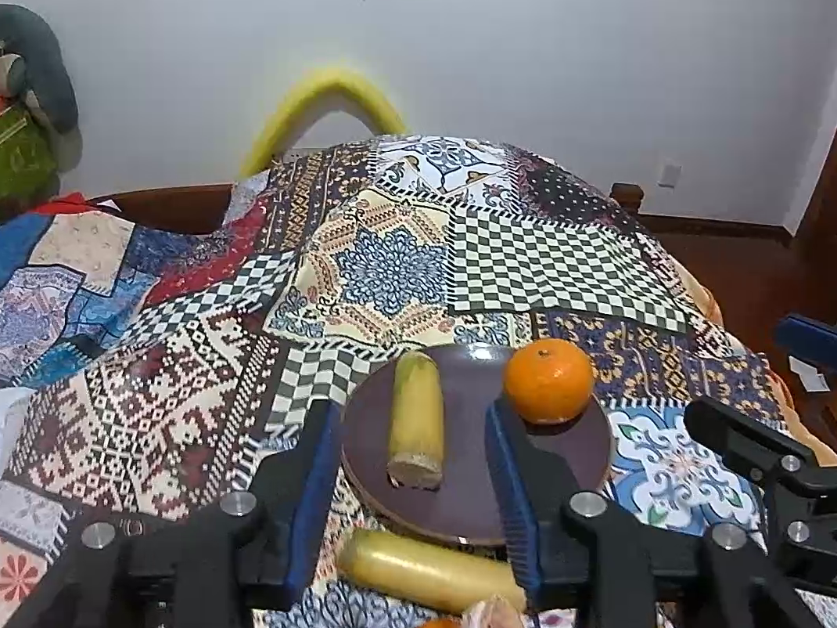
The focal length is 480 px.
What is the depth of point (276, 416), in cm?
33.5
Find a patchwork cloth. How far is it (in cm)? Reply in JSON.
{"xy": [503, 261], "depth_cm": 53.9}
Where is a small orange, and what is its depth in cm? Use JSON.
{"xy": [547, 381], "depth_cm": 32.5}
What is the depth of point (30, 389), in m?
0.48
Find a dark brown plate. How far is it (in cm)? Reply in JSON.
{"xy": [460, 516], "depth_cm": 27.2}
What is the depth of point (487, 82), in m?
1.39
